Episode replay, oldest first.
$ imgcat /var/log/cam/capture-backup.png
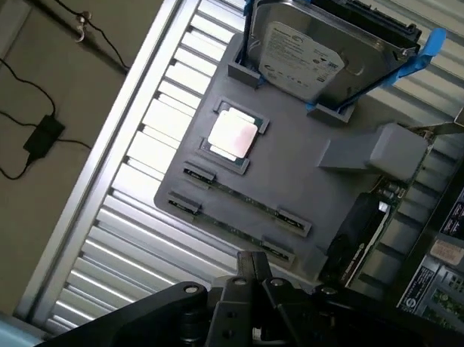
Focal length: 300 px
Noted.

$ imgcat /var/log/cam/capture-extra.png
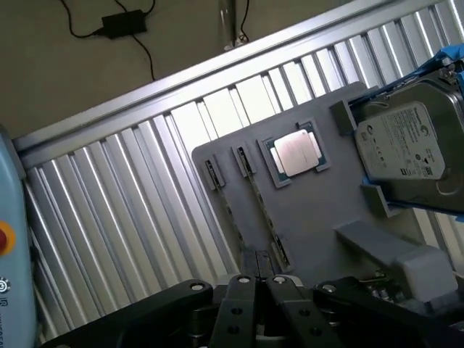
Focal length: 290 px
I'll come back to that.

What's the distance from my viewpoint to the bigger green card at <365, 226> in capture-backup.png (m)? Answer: 0.249
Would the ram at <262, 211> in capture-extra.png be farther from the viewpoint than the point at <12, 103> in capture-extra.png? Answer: No
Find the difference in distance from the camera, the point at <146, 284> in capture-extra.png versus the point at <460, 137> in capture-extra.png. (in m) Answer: 0.159
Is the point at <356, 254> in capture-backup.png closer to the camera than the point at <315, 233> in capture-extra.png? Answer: Yes
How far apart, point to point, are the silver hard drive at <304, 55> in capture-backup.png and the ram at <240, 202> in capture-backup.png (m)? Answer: 0.160
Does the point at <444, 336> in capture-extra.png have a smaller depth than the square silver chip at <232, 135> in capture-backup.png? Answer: Yes
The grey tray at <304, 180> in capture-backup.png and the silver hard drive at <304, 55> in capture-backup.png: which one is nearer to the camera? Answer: silver hard drive
